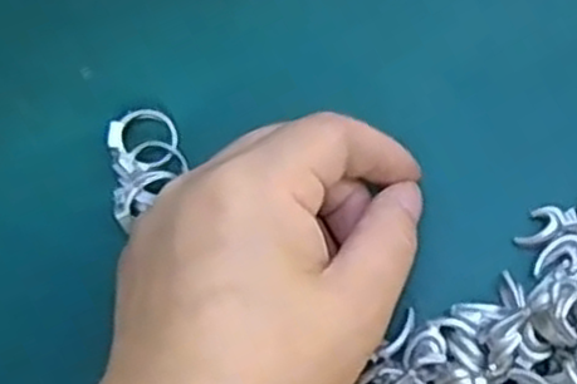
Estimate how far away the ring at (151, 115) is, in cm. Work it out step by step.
Edge pixels: (106, 137), (178, 137)
True span ≈ 2.5 cm
Apparent span = 178 - 106 = 72 px
Focal length ≈ 850 px
Distance from the camera = focal length × true span / apparent span = 850 × 2.5 / 72 = 29.5 cm
